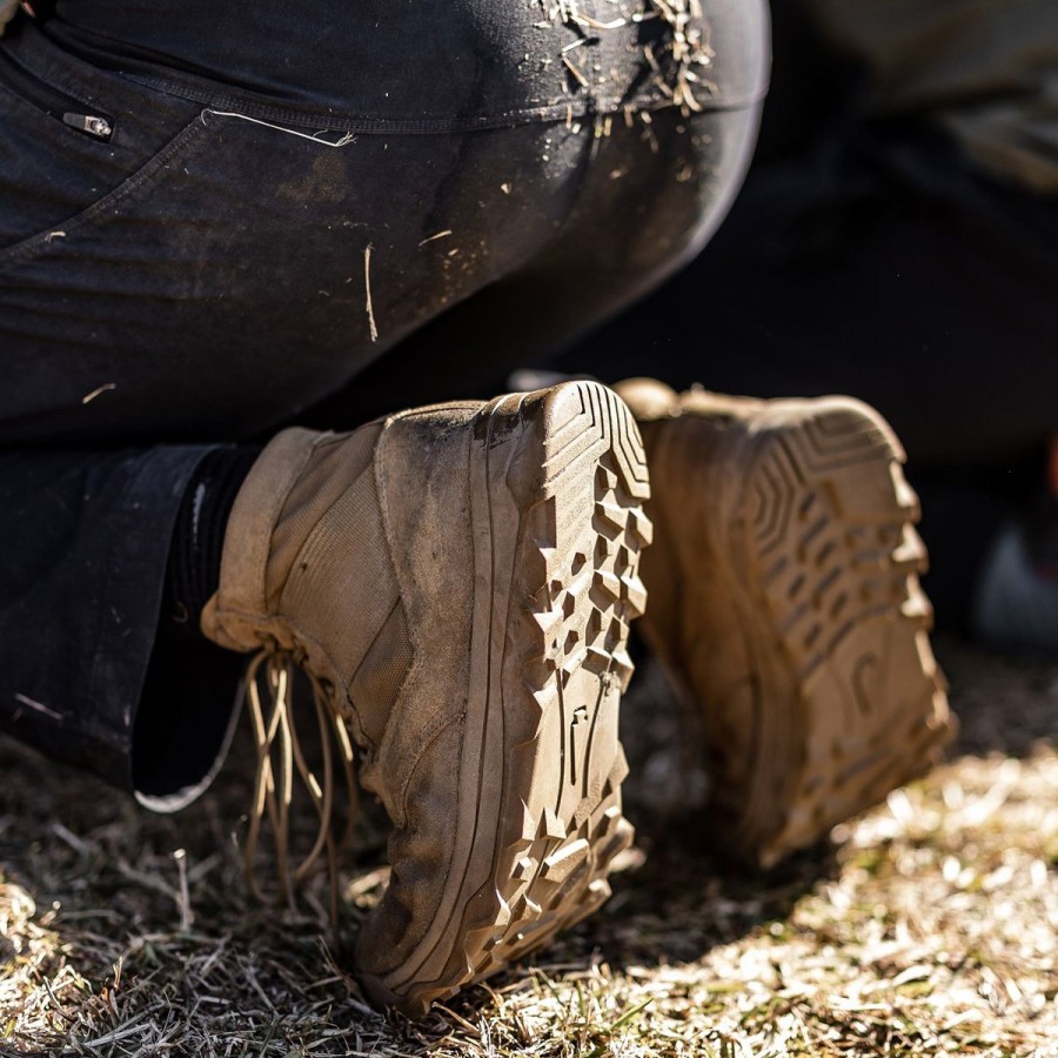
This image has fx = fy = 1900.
The estimated depth of the black ankle cuff from the camera is 85 cm.
From the camera's viewpoint, the closer of the point at x=751, y=500 and the rubber outsole at x=540, y=680 is the rubber outsole at x=540, y=680.
When the point at x=742, y=660 and the loose thread on pants at x=289, y=131 are compared by distance to the camera, the closer is the loose thread on pants at x=289, y=131.
The coyote brown tactical boot at x=461, y=655 is at a depth of 79 cm.
The 3D distance between the coyote brown tactical boot at x=461, y=655 and the black ankle cuff at x=202, y=535 comes to 14 cm.
The point at x=601, y=79 appears at a camera distance of 86 cm.
From where the picture was taken, the point at x=441, y=501 is about 79 cm away.
